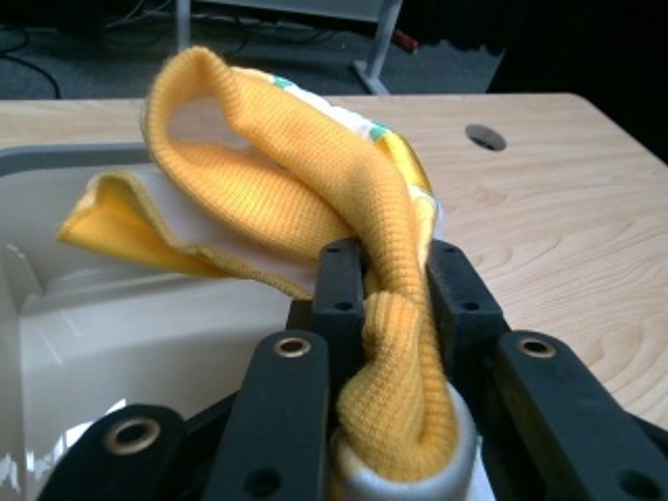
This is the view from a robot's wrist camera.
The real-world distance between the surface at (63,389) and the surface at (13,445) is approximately 0.03 m.
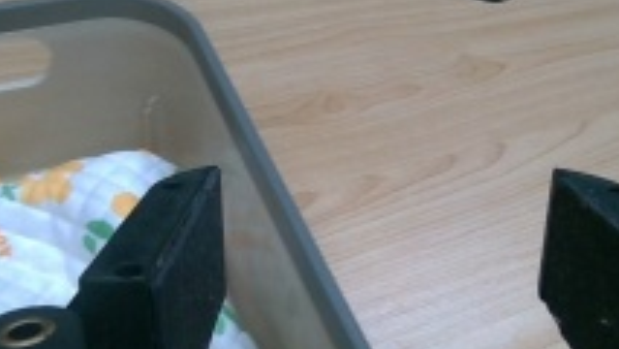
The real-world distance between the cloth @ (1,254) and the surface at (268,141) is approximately 0.15 m.
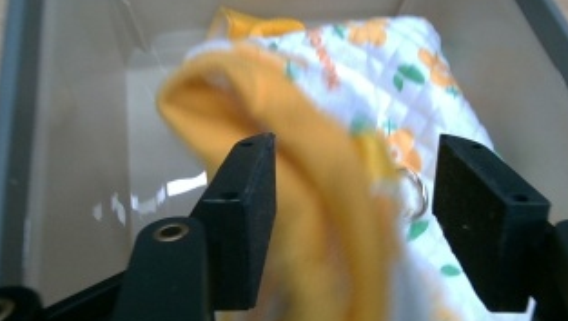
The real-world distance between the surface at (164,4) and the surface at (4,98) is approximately 0.12 m.
